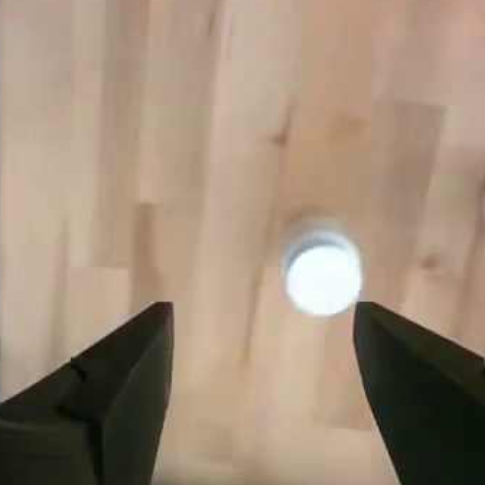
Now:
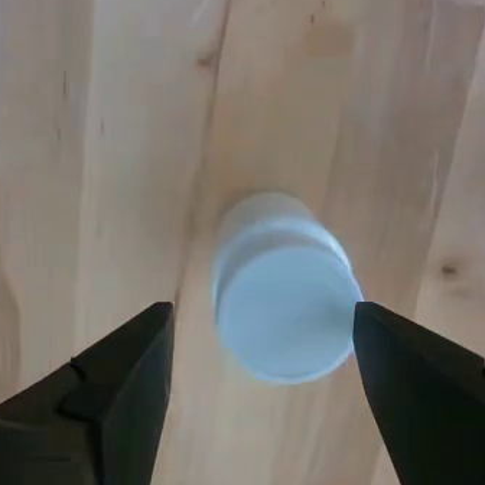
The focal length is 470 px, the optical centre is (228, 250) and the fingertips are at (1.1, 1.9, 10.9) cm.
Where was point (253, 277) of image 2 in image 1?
[304, 264]
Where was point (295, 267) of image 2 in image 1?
[328, 259]
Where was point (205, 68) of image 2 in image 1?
[278, 144]
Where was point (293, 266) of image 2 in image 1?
[327, 258]
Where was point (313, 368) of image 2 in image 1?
[339, 303]
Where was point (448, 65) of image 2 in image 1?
[423, 142]
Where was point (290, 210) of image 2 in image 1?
[327, 225]
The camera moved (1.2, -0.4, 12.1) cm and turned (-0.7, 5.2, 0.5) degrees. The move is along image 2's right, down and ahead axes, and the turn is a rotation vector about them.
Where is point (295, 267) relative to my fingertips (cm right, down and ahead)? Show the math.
Same point in image 1: (328, 259)
Lens distortion: small, but the parallax is too slight for a reliable depth
Depth by eye ≈ 10.2 cm
Right of the camera = (x - centre x) · depth / focal length = (295 - 228) · 10.2 / 470 = 1.5 cm
Down from the camera = (y - centre y) · depth / focal length = (267 - 250) · 10.2 / 470 = 0.4 cm
Offset = (right, down, depth) - fingertips = (1.5, 0.4, 10.2) - (1.1, 1.9, 10.9) = (0.4, -1.5, -0.7) cm
If I closed now, would that point be between the fingertips? maybe
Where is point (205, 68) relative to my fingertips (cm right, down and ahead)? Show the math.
Same point in image 1: (278, 144)
Lens distortion: small
With the camera's turn undone = (278, 144) rotated by (0.7, -5.2, -0.5) degrees = (234, 138)
Shift in y = 138 - 68 = 70 px
Pixels from centre = 138 - 250 = -112 px
Depth = (focal length · move down - pixels from centre · move ahead) / shift = (470 · (-0.4) - (-112) · 12.1) / 70 = (-188 - (-1355.2)) / 70 = 1167.2 / 70 = 16.7 cm
Right of the camera = (x - centre x) · depth / focal length = (205 - 228) · 16.7 / 470 = -0.8 cm
Down from the camera = (y - centre y) · depth / focal length = (68 - 250) · 16.7 / 470 = -6.5 cm
Offset = (right, down, depth) - fingertips = (-0.8, -6.5, 16.7) - (1.1, 1.9, 10.9) = (-1.9, -8.4, 5.8) cm
If I closed now, would that point be between the fingertips? no
